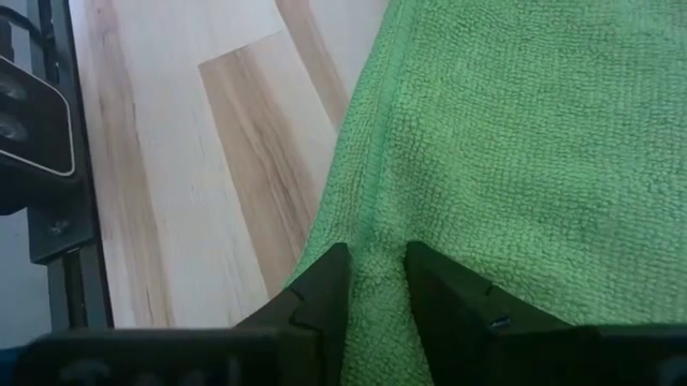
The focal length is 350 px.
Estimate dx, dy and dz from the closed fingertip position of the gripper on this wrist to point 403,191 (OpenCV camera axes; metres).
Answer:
(0.008, -0.020, 0.002)

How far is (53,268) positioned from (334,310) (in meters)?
0.119

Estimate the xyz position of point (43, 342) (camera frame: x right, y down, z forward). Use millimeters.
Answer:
(-30, 15, 35)

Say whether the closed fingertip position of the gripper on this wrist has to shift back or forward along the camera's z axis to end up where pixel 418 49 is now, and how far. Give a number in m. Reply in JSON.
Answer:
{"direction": "forward", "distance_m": 0.023}

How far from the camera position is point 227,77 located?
14.9 centimetres

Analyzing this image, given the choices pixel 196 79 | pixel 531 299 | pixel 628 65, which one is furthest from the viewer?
pixel 196 79

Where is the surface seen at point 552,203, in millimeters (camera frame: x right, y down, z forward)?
(62, 3, 103)

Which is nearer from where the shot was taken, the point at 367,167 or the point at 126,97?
the point at 367,167

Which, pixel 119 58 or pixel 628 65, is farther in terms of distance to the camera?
pixel 119 58

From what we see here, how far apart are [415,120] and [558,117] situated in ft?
0.152

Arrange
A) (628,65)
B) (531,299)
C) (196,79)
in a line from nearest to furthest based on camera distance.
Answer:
(531,299)
(628,65)
(196,79)

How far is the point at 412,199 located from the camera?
0.361 ft

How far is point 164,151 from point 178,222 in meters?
0.032

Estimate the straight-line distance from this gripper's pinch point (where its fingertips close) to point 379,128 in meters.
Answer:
0.042

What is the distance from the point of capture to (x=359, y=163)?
0.381 ft

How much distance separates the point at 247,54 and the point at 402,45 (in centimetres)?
6.7

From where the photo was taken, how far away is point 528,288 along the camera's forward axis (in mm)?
95

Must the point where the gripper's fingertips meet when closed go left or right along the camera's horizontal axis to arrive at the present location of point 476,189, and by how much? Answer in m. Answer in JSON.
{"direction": "right", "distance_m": 0.031}

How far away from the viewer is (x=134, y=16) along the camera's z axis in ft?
0.551

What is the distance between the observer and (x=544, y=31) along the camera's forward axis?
125 mm

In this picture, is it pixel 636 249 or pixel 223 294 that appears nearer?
pixel 636 249

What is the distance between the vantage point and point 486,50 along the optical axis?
0.416ft

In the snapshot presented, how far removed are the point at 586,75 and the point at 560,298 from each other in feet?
0.248

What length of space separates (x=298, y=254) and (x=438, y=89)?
2.98 inches

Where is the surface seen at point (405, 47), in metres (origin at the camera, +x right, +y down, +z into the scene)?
(0.023, -0.056, 0.133)

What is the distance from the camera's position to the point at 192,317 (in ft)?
0.384

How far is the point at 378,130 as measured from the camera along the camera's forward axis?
0.390 feet
